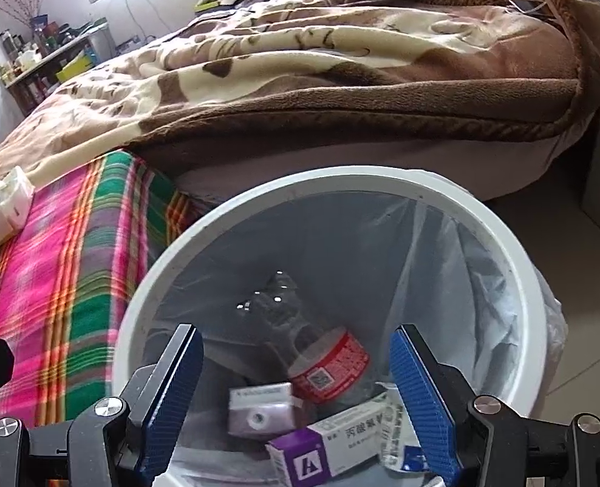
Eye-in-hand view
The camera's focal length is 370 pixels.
Q: Give the pixel coordinates of a purple-and-white box. Write "not visible" for anything that's not in the picture.
A: <320, 450>
Q: Where in the image can you see a white bin? Write "not visible" for anything that's not in the picture.
A: <156, 275>
Q: Say whether point <32, 322> is located less than 10cm from the camera that shot this. (Y/N)
A: N
